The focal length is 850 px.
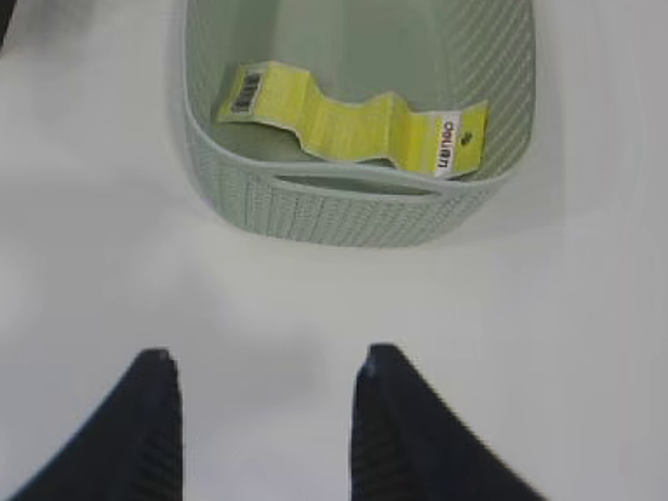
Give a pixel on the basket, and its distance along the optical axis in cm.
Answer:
(354, 33), 48.0 cm

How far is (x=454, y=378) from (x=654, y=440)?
0.092 metres

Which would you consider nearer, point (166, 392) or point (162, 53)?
point (166, 392)

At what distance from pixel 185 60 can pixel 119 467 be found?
0.924 ft

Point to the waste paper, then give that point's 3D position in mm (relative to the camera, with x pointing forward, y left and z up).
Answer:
(354, 122), at (446, -11, 67)

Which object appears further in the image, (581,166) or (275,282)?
(581,166)

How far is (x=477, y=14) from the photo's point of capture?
0.449 metres

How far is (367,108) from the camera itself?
0.447 m

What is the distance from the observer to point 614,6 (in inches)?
20.38

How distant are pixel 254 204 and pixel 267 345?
0.222 ft

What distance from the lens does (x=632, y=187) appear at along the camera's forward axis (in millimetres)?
462

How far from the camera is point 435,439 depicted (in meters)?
0.093

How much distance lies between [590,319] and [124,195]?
0.235 metres

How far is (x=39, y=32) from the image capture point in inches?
17.79

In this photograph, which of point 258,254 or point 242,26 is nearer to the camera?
point 258,254

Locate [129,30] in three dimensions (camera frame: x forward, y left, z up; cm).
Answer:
(46.1, 11.3, 12.2)

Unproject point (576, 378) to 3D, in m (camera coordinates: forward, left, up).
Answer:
(0.412, -0.112, -0.059)

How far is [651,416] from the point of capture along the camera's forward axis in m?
0.409

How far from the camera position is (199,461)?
369mm
